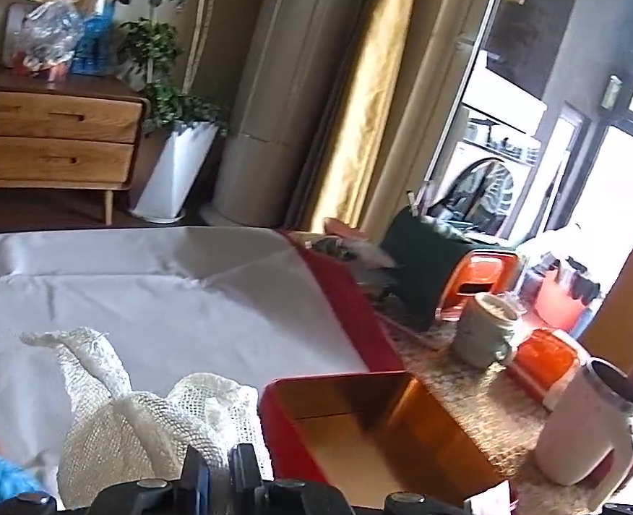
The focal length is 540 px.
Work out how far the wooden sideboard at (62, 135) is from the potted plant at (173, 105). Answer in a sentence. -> Between the wooden sideboard at (62, 135) and the potted plant at (173, 105), the distance is 1.3 feet.
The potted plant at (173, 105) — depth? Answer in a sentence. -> In camera coordinates, the potted plant at (173, 105) has a depth of 5.8 feet.
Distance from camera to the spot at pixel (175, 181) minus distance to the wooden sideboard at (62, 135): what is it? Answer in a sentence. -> The camera's distance to the spot at pixel (175, 181) is greater than its distance to the wooden sideboard at (62, 135) by 1.2 feet.
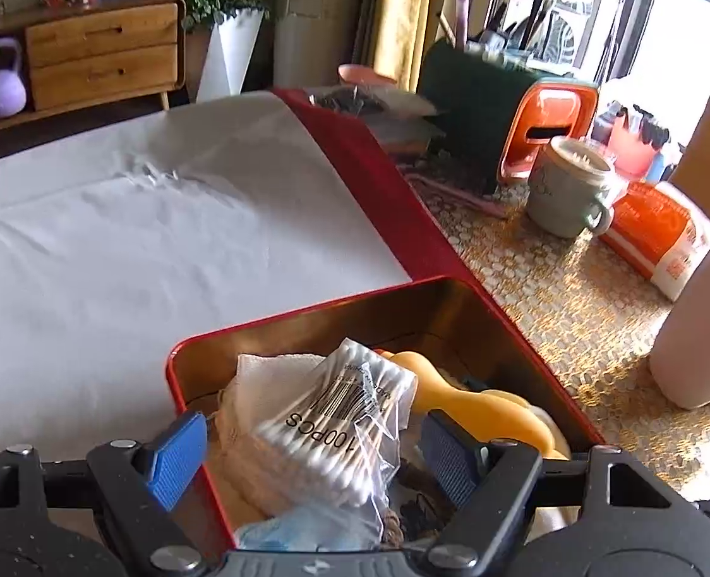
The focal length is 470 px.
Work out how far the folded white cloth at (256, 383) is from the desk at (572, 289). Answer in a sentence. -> Between the folded white cloth at (256, 383) and the desk at (572, 289), the distance is 1.0 feet.
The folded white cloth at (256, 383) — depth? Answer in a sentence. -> In camera coordinates, the folded white cloth at (256, 383) has a depth of 0.8 feet.
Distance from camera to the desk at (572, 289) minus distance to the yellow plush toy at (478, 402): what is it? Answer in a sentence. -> The camera's distance to the desk at (572, 289) is greater than its distance to the yellow plush toy at (478, 402) by 0.7 feet.
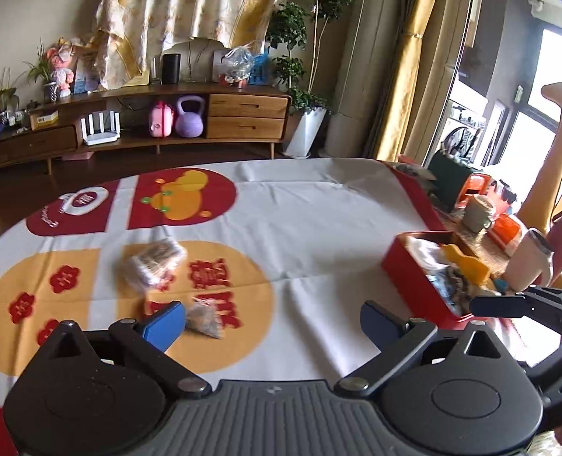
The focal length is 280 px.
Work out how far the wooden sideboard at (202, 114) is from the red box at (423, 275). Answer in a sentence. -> Between the wooden sideboard at (202, 114) and the red box at (423, 275), the distance is 5.2 feet.
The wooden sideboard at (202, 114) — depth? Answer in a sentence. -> In camera coordinates, the wooden sideboard at (202, 114) has a depth of 5.1 feet.
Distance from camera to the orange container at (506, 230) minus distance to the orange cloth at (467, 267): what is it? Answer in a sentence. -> The camera's distance to the orange container at (506, 230) is greater than its distance to the orange cloth at (467, 267) by 0.6 feet.
